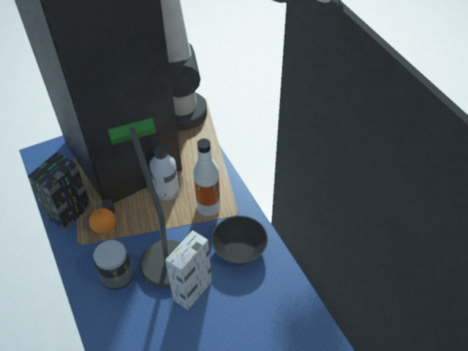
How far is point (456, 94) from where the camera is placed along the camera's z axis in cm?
303.8

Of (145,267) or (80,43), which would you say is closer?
(80,43)

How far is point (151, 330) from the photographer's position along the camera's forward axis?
117.6 cm

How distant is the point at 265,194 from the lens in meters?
2.60

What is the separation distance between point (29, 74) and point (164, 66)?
2277mm

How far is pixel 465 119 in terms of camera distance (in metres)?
1.10

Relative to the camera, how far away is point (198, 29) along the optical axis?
3455 millimetres

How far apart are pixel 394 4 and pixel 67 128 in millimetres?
2869

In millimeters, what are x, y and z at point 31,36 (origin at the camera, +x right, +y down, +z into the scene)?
(-447, -305, 1212)

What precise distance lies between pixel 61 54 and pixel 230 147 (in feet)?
5.92

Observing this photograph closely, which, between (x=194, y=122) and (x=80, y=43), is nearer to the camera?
(x=80, y=43)

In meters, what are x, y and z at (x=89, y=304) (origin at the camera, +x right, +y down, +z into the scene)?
(-0.319, 0.285, 1.216)

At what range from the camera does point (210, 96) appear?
3054 mm

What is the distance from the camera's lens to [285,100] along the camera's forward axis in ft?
6.05

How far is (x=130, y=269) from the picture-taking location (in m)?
1.23

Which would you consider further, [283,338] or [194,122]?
[194,122]

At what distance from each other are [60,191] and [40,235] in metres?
1.32

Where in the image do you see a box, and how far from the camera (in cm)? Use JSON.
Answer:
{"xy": [189, 269], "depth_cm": 110.8}
